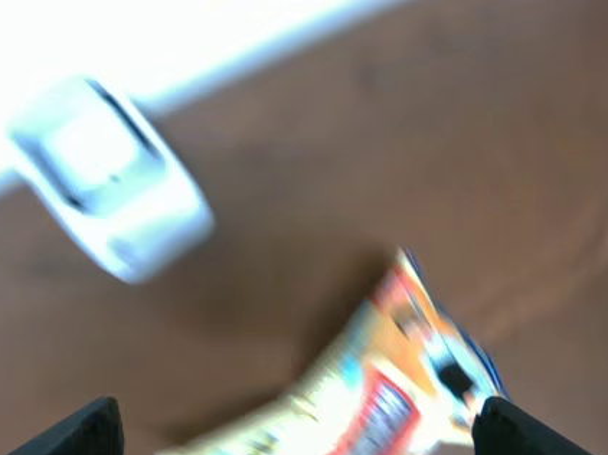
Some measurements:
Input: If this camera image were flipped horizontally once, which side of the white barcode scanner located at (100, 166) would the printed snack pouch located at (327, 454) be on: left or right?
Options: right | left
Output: left
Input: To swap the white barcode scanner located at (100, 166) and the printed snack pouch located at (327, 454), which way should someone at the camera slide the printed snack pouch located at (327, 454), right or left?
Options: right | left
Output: left
